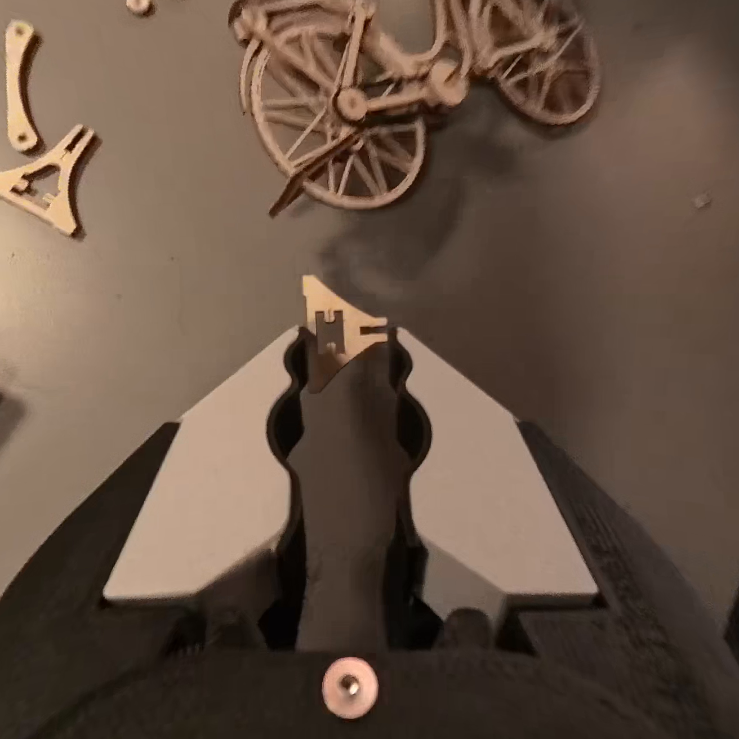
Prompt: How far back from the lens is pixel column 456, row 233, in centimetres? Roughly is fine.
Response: 20 cm

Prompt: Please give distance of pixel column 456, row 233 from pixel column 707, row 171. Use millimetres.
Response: 135 mm

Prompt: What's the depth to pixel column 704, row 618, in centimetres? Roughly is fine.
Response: 6 cm

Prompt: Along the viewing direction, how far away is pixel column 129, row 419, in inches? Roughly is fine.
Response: 6 in

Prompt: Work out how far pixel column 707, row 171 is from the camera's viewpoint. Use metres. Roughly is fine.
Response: 0.23 m

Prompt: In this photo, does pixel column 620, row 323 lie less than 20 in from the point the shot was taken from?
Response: yep

